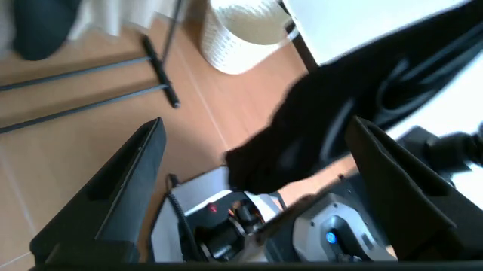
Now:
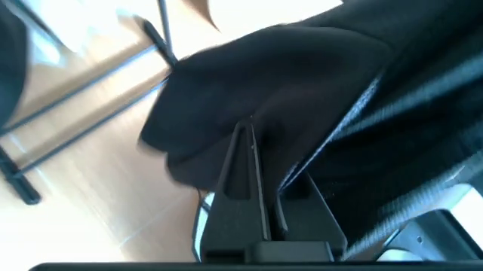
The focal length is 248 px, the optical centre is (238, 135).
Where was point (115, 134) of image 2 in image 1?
[88, 122]
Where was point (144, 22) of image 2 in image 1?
[144, 38]
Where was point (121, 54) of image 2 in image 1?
[115, 57]
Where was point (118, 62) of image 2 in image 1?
[110, 63]
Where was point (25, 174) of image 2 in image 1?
out of view
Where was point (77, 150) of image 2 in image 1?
[44, 130]
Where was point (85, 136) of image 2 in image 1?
[57, 119]
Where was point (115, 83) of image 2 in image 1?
[102, 79]
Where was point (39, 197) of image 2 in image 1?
out of view
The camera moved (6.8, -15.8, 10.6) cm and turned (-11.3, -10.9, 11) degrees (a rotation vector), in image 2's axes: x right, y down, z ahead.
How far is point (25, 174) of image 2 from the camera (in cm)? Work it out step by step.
In image 1: out of view, so can't triangulate
Estimated depth: about 95.6 cm
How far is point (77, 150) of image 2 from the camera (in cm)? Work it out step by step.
In image 1: (44, 130)
Lens distortion: small
Without the rotation = (44, 130) rotated by (11.3, 10.9, -11) degrees = (107, 113)
Shift in y = 113 - 150 = -37 px
Pixels from centre = 113 - 135 = -22 px
Depth = (focal length * move down - pixels from centre * move ahead) / shift = (248 * (-15.8) - (-22) * 10.6) / (-37) = (-3918.4 - (-233.2)) / (-37) = -3685.2 / (-37) = 99.6 cm
